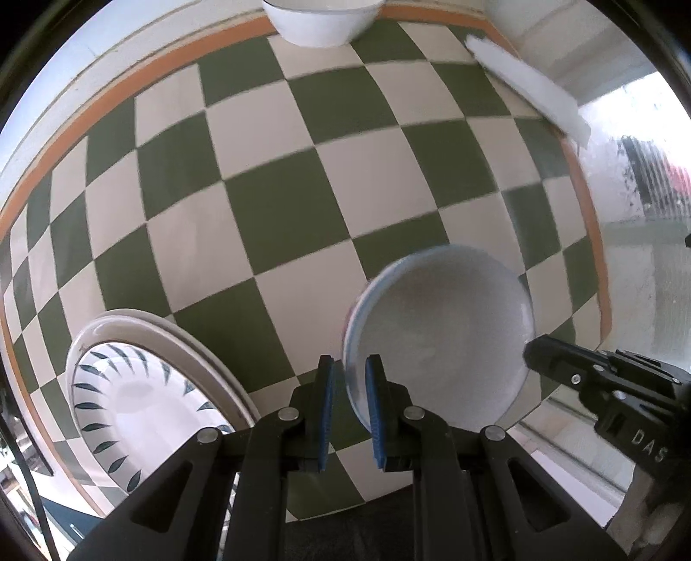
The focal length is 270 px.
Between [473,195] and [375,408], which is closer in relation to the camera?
[375,408]

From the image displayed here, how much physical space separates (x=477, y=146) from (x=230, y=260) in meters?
0.236

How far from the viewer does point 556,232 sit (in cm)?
21.9

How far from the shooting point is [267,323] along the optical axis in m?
0.186

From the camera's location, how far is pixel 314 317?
0.191 m

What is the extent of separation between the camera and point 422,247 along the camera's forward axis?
7.81 inches

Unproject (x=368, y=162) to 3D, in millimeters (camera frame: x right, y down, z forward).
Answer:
(15, -102, 188)

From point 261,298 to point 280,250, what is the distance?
37mm

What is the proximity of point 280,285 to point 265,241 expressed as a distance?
34mm

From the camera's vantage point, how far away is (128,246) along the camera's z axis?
0.540 feet

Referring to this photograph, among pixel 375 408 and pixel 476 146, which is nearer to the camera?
pixel 375 408

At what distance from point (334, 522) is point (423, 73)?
18.05 inches

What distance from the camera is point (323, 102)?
0.179m

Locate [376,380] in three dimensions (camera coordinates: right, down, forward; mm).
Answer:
(10, 32, 94)

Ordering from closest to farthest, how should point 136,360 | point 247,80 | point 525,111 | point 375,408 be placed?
point 375,408 → point 136,360 → point 247,80 → point 525,111

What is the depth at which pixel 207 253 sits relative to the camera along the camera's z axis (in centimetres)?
17.6

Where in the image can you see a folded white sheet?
[526, 86]

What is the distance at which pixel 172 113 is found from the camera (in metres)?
0.160
